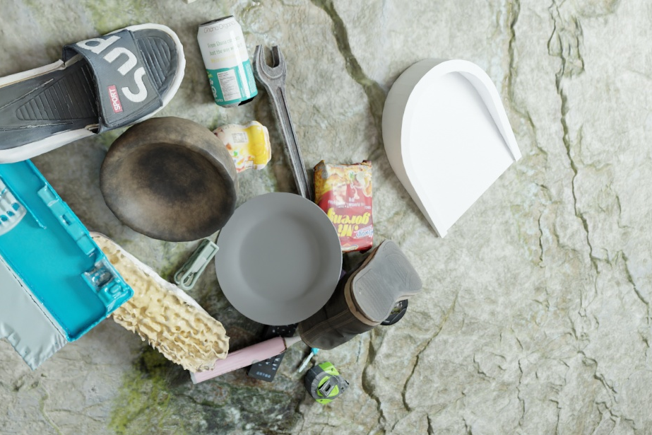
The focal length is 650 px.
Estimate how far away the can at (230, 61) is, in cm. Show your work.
Edge pixels: (215, 19), (238, 105)
Actual span parallel to the image plane ≈ 10.9 cm
Span in pixels = sqrt((238 - 215)^2 + (105 - 19)^2) = 89 px
Distance from the camera = focal length * actual span / span in pixels = 650 * 10.9 / 89 = 79.6 cm
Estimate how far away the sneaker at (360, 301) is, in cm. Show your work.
Edge pixels: (308, 345), (408, 259)
Actual span parallel to the image plane ≈ 19.1 cm
Span in pixels = sqrt((408 - 308)^2 + (345 - 259)^2) = 132 px
Distance from the camera = focal length * actual span / span in pixels = 650 * 19.1 / 132 = 94.1 cm
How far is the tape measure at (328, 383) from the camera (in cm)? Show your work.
Edge pixels: (312, 367), (336, 397)
Actual span parallel to the image plane ≈ 6.1 cm
Span in pixels = sqrt((336 - 312)^2 + (397 - 367)^2) = 38 px
Distance from the camera = focal length * actual span / span in pixels = 650 * 6.1 / 38 = 104.3 cm
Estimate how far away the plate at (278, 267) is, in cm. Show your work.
Edge pixels: (278, 192), (278, 326)
Actual span parallel to the image plane ≈ 18.0 cm
Span in pixels = 326 - 192 = 134 px
Distance from the camera = focal length * actual span / span in pixels = 650 * 18.0 / 134 = 87.3 cm
